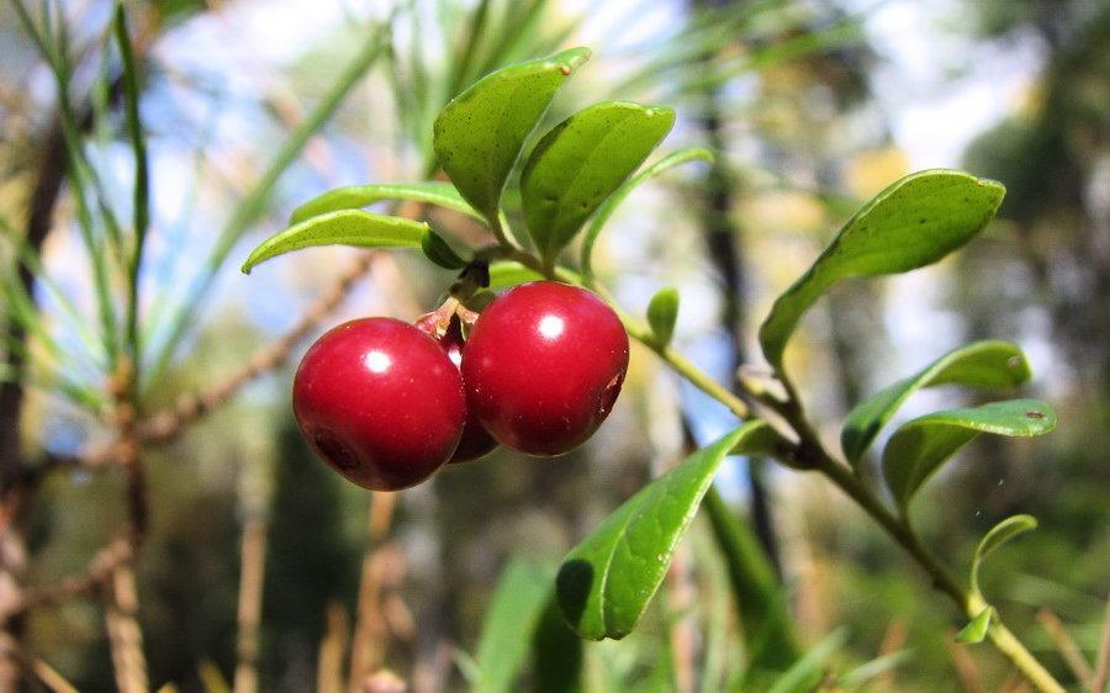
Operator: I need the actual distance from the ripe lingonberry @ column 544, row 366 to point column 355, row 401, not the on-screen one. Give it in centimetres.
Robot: ~0.9 centimetres.
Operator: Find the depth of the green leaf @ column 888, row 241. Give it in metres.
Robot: ~0.075 metres.
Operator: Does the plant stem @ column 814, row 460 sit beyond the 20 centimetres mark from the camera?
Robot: Nope.
